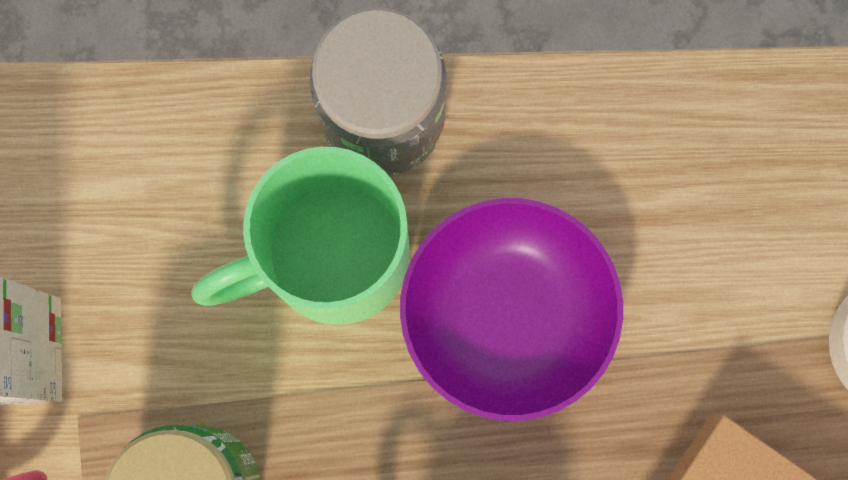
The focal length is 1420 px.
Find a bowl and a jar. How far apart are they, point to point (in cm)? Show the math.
Bowl: at (511, 309), depth ≈ 76.6 cm
Jar: at (380, 88), depth ≈ 68.1 cm
Offset across the image ≈ 12.9 cm
Depth offset = 76.6 - 68.1 = 8.5 cm
Distance = sqrt(offset across the image^2 + depth offset^2) = sqrt(12.9^2 + 8.5^2) = 15.4 cm
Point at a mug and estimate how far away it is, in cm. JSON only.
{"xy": [319, 239], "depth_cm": 77.3}
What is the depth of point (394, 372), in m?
0.768
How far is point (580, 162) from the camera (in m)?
0.783
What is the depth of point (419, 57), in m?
0.683
